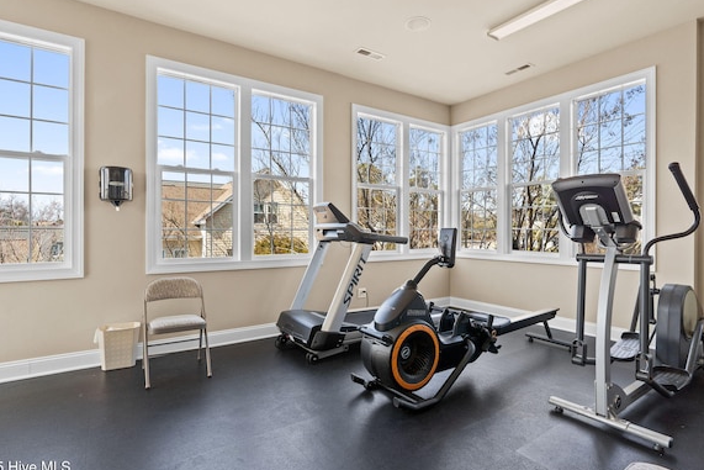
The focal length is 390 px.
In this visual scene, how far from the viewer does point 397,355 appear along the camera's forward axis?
2708 millimetres

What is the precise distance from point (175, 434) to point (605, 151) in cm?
500

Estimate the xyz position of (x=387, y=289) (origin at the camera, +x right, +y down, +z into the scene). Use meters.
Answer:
(0.51, 0.76, 5.53)

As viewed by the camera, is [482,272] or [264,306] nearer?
[264,306]

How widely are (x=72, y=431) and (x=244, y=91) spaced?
3.43 metres

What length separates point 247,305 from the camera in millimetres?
4342

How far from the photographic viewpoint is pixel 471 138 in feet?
19.9

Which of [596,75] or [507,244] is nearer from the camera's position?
[596,75]

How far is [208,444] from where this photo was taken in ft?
7.46

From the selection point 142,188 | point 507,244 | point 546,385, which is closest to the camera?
point 546,385

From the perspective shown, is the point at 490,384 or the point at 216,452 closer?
the point at 216,452

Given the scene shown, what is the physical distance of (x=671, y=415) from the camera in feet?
8.51

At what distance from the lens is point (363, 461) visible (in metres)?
2.11

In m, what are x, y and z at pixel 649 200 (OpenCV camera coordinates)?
(3.11, -0.36, 4.07)

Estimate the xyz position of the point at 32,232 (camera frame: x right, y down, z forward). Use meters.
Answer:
(-2.76, -0.02, 3.38)

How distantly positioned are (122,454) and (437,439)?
5.81 feet

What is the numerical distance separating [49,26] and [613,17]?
16.7 ft

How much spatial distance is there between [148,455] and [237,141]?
3.13m

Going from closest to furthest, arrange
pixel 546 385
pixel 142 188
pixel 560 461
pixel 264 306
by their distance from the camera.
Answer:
1. pixel 560 461
2. pixel 546 385
3. pixel 142 188
4. pixel 264 306

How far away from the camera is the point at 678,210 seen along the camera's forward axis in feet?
12.6

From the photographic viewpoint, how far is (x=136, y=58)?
12.1ft

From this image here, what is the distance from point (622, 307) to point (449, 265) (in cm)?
233

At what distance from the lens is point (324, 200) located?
4.89 metres
